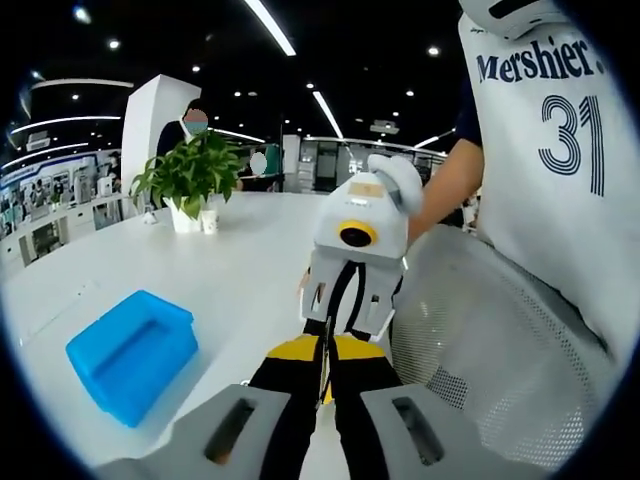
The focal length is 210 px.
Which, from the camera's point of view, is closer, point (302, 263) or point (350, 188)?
point (350, 188)

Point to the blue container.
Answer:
(130, 355)

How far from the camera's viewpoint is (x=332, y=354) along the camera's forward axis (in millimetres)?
92

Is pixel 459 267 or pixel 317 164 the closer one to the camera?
pixel 459 267

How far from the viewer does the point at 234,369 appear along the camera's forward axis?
191mm

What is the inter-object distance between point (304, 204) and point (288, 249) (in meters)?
0.755

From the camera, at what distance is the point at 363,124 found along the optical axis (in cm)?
464.2

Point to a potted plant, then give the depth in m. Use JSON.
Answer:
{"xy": [190, 175], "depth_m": 0.461}

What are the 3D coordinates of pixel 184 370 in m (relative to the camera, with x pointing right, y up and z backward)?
(-0.161, -0.150, -0.169)

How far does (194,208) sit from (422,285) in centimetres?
61.3

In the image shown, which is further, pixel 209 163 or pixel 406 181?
pixel 209 163

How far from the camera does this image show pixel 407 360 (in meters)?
0.219

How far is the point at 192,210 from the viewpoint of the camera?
541 millimetres

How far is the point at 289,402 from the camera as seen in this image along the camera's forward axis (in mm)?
51

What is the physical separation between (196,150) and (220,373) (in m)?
0.633

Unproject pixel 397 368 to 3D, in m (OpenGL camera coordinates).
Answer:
(0.090, -0.155, -0.210)

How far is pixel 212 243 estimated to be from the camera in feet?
1.795

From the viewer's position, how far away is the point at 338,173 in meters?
5.084

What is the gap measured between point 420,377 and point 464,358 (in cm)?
5.8
